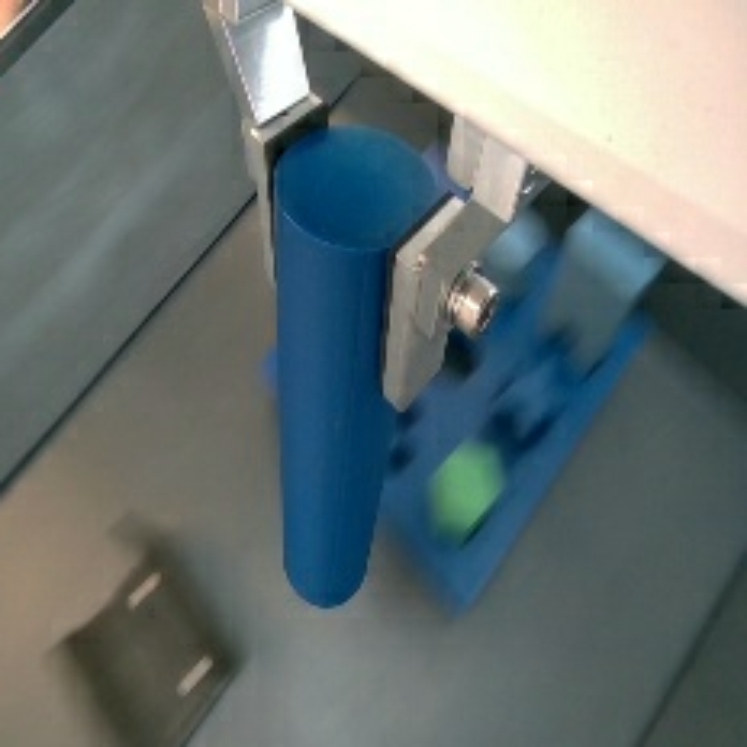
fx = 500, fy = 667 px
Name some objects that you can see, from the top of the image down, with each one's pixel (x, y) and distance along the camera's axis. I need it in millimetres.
1. blue board: [523, 391], 356 mm
2. green hexagonal block: [462, 491], 345 mm

